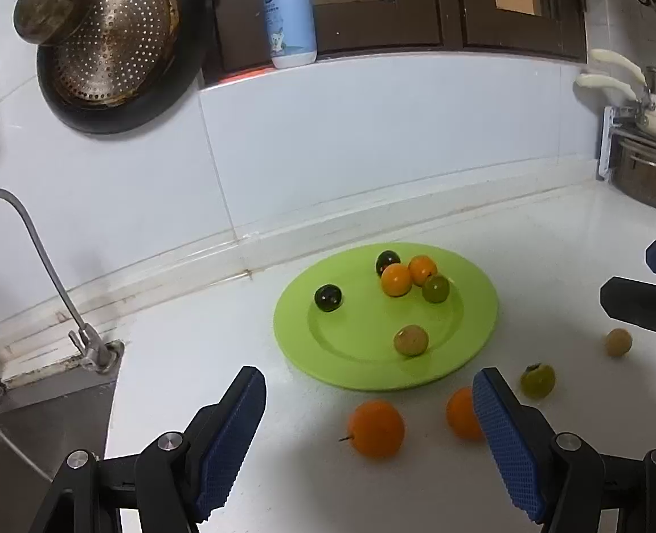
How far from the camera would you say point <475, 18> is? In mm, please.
435 mm.

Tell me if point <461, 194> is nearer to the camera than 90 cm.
Yes.

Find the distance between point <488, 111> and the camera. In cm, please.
45.8 cm.

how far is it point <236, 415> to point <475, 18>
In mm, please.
629 mm.

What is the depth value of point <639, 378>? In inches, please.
7.8 in.

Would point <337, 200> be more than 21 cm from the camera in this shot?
Yes.

